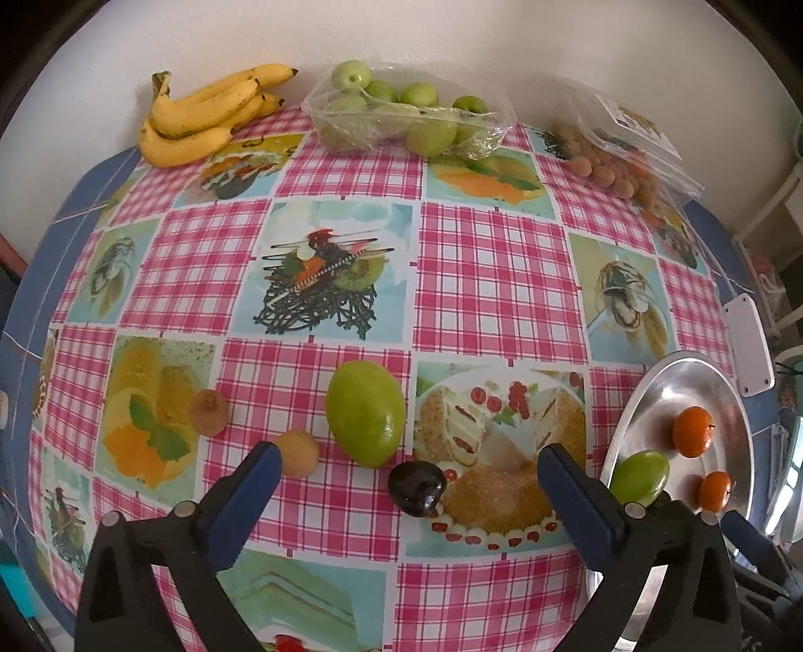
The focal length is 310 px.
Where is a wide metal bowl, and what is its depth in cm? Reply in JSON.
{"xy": [670, 381], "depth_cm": 16.9}
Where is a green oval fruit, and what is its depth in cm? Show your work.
Location: (366, 411)
Endpoints: (365, 360), (365, 466)
Size in the image = 466 − 360 = 106 px
True size ≈ 5.2 cm
Distance = focal length × true size ÷ size in the image = 310 × 5.2 ÷ 106 = 15.2 cm
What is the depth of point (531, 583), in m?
0.14
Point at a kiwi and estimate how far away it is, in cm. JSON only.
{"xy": [366, 270], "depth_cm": 19.9}
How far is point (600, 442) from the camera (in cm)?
17.0
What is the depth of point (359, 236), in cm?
20.8
